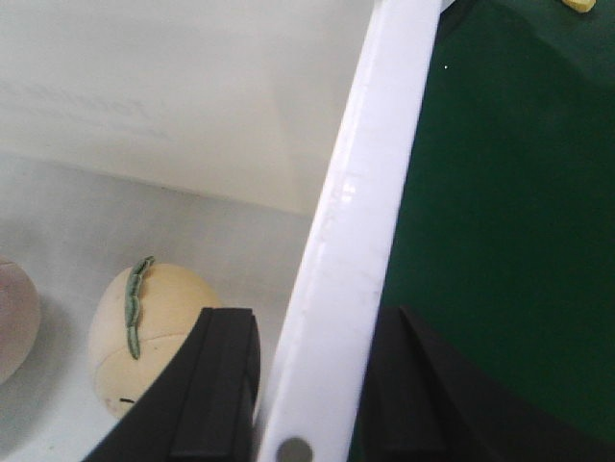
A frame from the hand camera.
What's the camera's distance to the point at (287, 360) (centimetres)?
around 8.5 cm
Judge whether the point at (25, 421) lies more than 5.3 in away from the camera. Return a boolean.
true
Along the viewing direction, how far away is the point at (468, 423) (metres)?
around 0.067 m
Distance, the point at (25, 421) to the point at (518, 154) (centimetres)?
around 42.7 cm
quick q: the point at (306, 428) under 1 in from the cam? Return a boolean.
false
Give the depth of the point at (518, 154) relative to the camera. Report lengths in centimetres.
around 42.9 cm
